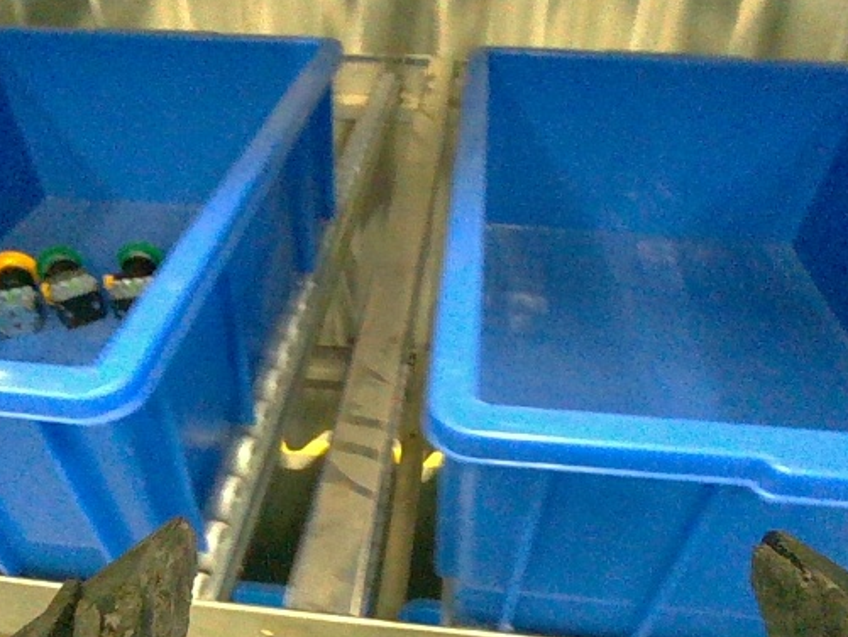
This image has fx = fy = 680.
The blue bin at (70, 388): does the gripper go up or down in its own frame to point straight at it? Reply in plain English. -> For pointing at the blue bin at (70, 388), the required vertical shift in gripper coordinates is down.
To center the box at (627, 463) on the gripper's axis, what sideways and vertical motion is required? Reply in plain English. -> The alignment correction needed for the box at (627, 463) in the gripper's own frame is 6.8 cm right and 6.9 cm down.
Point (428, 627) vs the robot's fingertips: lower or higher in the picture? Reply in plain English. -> In the picture, point (428, 627) appears lower than the robot's fingertips.
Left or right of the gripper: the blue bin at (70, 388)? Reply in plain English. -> Aligning the TCP with the blue bin at (70, 388) requires a shift to the left.
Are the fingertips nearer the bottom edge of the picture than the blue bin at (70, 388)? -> Yes.
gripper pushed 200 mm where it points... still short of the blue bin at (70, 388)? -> no
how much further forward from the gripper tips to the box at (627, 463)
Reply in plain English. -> Ignoring sideways offset, the box at (627, 463) is ahead of the fingertips along the gripper's pointing direction by 11.5 cm.
